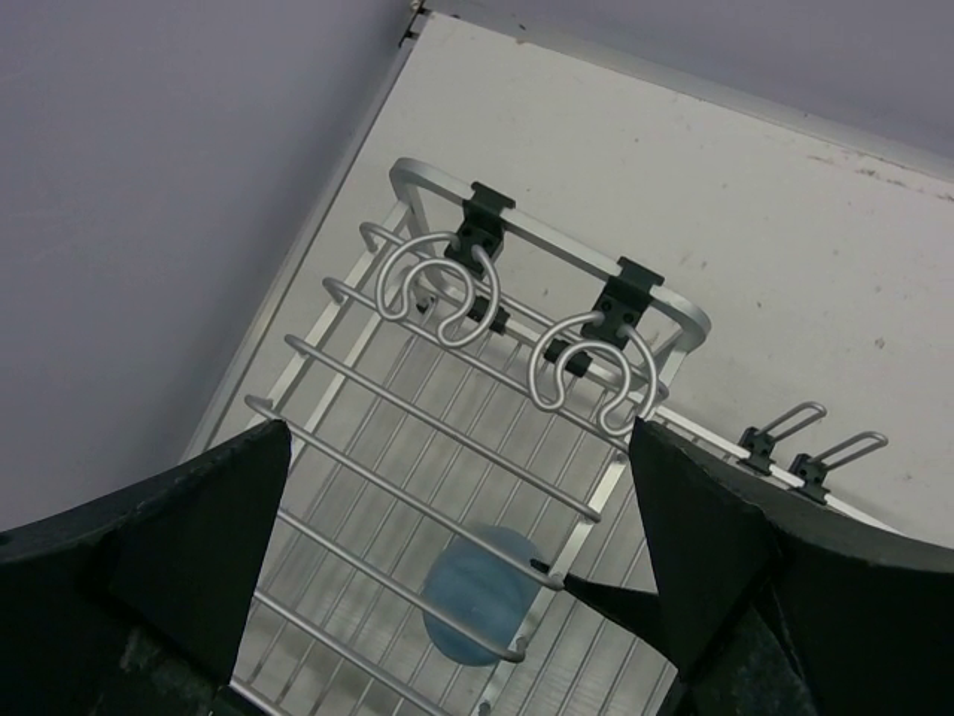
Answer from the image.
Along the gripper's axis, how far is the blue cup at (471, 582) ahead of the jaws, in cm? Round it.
3 centimetres in the pointing direction.
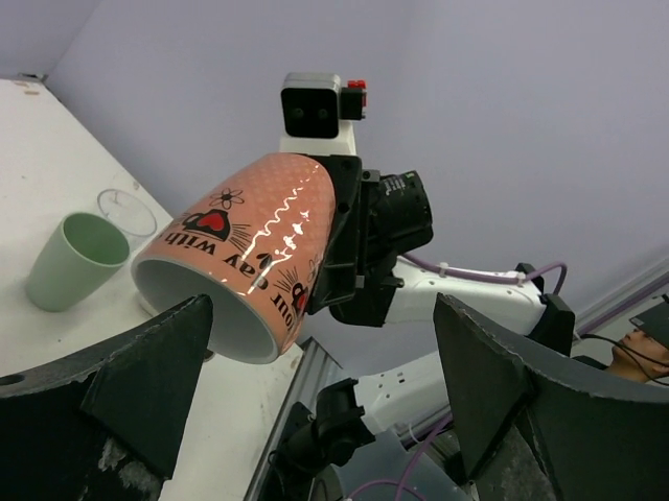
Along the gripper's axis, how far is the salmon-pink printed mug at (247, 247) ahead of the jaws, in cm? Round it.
2 centimetres in the pointing direction.
